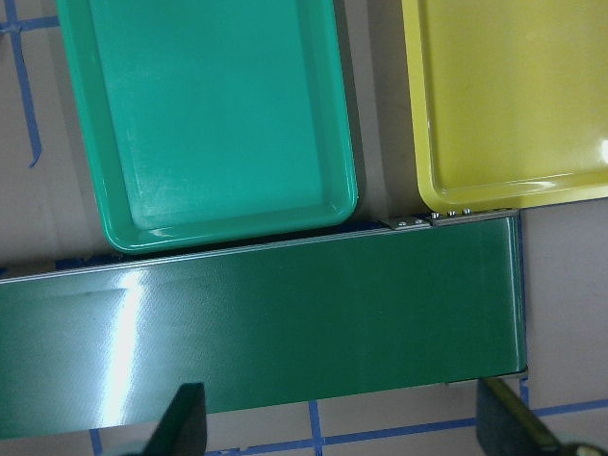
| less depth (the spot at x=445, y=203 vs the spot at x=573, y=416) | the spot at x=445, y=203 |
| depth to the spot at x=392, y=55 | 44.4 centimeters |
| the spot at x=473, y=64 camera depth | 44.5 centimeters |
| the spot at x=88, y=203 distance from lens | 46.0 centimeters |
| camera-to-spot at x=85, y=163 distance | 45.4 centimeters |
